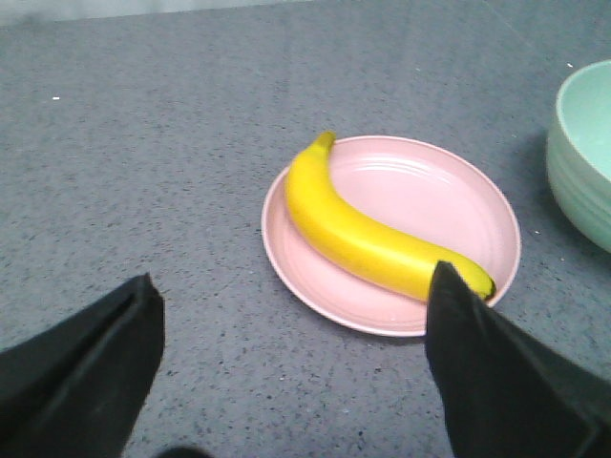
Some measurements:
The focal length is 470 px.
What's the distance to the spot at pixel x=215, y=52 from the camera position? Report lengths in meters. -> 0.574 m
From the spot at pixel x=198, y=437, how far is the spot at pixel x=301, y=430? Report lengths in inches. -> 2.5 in
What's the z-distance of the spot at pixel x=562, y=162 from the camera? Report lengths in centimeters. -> 33.5 cm
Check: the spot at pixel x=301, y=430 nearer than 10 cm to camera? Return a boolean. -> false
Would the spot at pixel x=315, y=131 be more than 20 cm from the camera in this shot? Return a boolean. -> true
